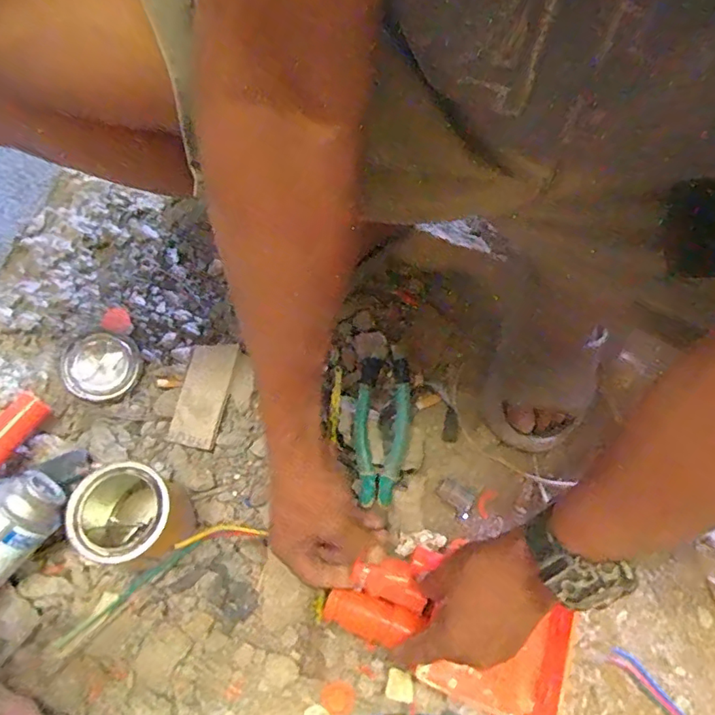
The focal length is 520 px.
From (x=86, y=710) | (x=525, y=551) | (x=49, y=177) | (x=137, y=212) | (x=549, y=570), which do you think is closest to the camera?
(x=549, y=570)

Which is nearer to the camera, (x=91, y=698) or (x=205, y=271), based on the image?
(x=91, y=698)

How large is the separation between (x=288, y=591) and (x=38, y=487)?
251mm

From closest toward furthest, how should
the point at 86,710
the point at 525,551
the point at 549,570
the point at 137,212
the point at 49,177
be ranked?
the point at 549,570 < the point at 525,551 < the point at 86,710 < the point at 49,177 < the point at 137,212

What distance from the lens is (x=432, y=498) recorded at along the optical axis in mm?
553

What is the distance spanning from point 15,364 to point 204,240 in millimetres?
245

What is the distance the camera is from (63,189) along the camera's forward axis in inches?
22.67

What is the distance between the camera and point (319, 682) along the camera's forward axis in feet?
1.616

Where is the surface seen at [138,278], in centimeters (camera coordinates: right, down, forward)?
(-25.3, -9.2, 60.4)

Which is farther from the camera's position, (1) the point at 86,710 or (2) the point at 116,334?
(2) the point at 116,334

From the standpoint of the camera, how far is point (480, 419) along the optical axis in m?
0.602

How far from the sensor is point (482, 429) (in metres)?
0.596

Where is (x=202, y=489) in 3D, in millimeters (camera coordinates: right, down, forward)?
(-165, 141, 556)

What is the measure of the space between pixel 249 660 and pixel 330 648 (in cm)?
7.7

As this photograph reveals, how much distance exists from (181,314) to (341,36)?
412mm

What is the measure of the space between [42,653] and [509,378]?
0.556 metres

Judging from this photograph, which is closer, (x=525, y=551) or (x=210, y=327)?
(x=525, y=551)

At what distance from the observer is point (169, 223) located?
24.82 inches

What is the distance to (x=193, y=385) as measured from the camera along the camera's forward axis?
1.893ft

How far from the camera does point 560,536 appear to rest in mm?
341

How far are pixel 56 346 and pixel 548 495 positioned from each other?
0.555 m

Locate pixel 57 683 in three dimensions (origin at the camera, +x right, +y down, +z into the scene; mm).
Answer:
(-278, 302, 483)

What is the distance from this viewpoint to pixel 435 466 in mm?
572
